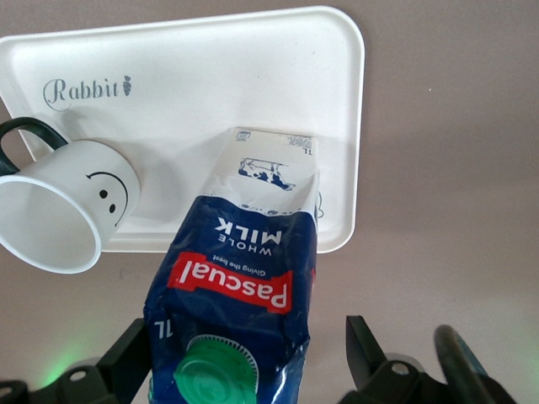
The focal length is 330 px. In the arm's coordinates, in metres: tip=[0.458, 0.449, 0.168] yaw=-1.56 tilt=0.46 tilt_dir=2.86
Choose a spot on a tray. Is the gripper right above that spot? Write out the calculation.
Tray: at (156, 90)
Where the gripper would land: (282, 173)
Offset right in the picture: about -0.107 m
Offset up in the picture: about 0.074 m
Picture right, in the arm's axes = (cos(yaw), sin(yaw)) = (cos(-1.56), sin(-1.56)) = (0.011, -1.000)
Picture up, in the arm's axes = (-sin(yaw), cos(yaw)) = (1.000, 0.011)
Move = offset right * picture right + offset up * picture up = -0.107 * (0.011, -1.000) + 0.074 * (1.000, 0.011) = (0.073, 0.108) m
Target = tip + move = (0.458, 0.449) + (0.073, 0.108) = (0.531, 0.557) m
Distance to move = sqrt(0.073^2 + 0.108^2) = 0.130 m
Lined up (within 0.02 m)? 0.130 >= 0.02, so no
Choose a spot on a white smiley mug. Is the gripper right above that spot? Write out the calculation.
White smiley mug: at (59, 231)
Where the gripper would land: (282, 173)
Offset right in the picture: about -0.192 m
Offset up in the picture: about -0.035 m
Picture right, in the arm's axes = (cos(yaw), sin(yaw)) = (cos(-1.56), sin(-1.56)) = (0.011, -1.000)
Picture up, in the arm's axes = (-sin(yaw), cos(yaw)) = (1.000, 0.011)
Move = offset right * picture right + offset up * picture up = -0.192 * (0.011, -1.000) + (-0.035) * (1.000, 0.011) = (-0.037, 0.192) m
Target = tip + move = (0.458, 0.449) + (-0.037, 0.192) = (0.421, 0.641) m
Distance to move = sqrt((-0.037)^2 + 0.192^2) = 0.196 m
Lined up (within 0.02 m)? 0.196 >= 0.02, so no
